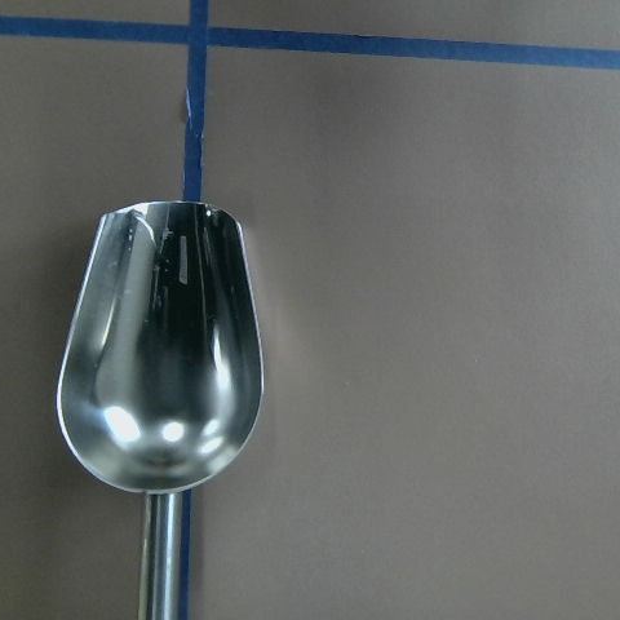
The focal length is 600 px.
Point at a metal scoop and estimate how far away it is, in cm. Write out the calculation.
Position in the image: (160, 377)
Opposite edges: (58, 385), (251, 430)
Size in pixels = √((251 − 58)² + (430 − 385)²) = 198 px
Actual size ≈ 9.6 cm
Depth = focal length × actual size / size in pixels = 600 × 9.6 / 198 = 29.1 cm
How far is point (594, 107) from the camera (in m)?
0.34
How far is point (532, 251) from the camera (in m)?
0.34
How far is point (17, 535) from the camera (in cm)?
33.4
